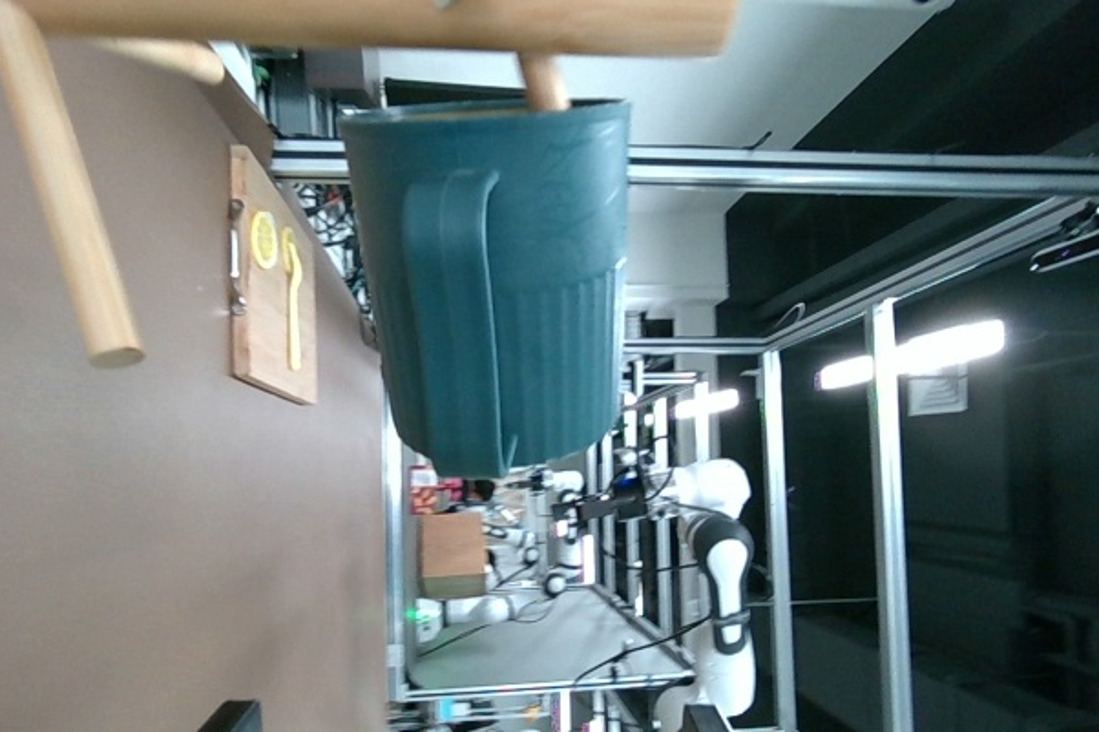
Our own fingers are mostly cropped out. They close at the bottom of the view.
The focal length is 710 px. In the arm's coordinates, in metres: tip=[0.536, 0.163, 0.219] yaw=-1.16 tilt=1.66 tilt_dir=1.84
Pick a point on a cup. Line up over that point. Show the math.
Cup: pixel (506, 276)
Where the gripper would land: left of the image
Gap right in the image: about -0.042 m, ignoring height (the point only appears right of the landing spot because of the viewpoint)
Gap up in the image: about -0.098 m
Image right, in the arm's axes = (cos(yaw), sin(yaw)) = (cos(-1.16), sin(-1.16)) = (0.399, -0.917)
Image up, in the arm's axes = (-sin(yaw), cos(yaw)) = (0.917, 0.399)
Move = gap right * image right + gap up * image up = -0.042 * (0.399, -0.917) + (-0.098) * (0.917, 0.399) = (-0.107, -0.001) m
New position = tip + move = (0.536, 0.163) + (-0.107, -0.001) = (0.429, 0.162) m
Length of the move = sqrt((-0.107)^2 + (-0.001)^2) = 0.107 m
Lined up to begin with (within 0.02 m)? 0.107 >= 0.02, so no
